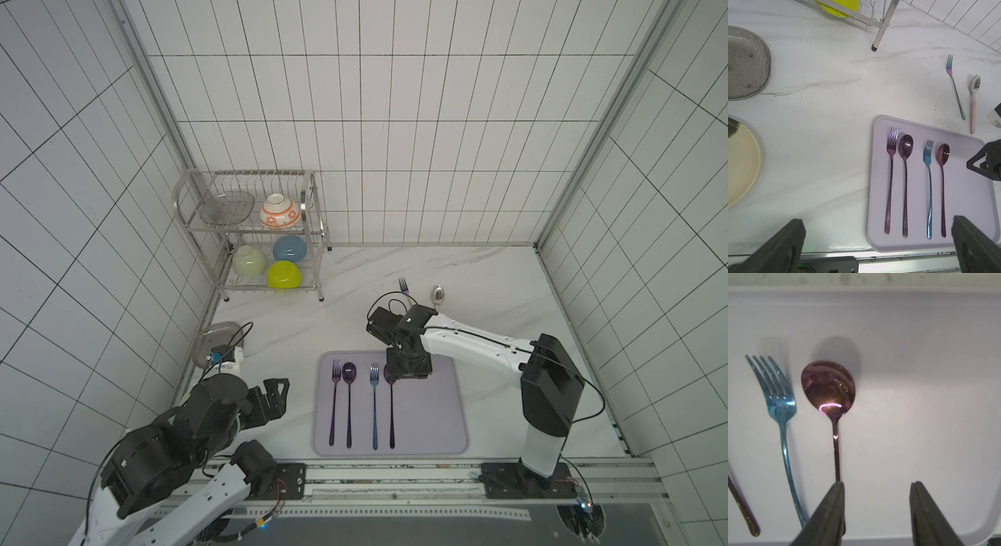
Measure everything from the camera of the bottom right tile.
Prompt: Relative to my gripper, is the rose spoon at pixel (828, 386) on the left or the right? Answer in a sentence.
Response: Horizontally, the rose spoon at pixel (828, 386) is offset from the gripper to the left.

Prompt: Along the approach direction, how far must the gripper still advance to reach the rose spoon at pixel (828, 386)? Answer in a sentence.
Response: Measured along the approach axis, the fingertips are short of the rose spoon at pixel (828, 386) by 5.7cm.

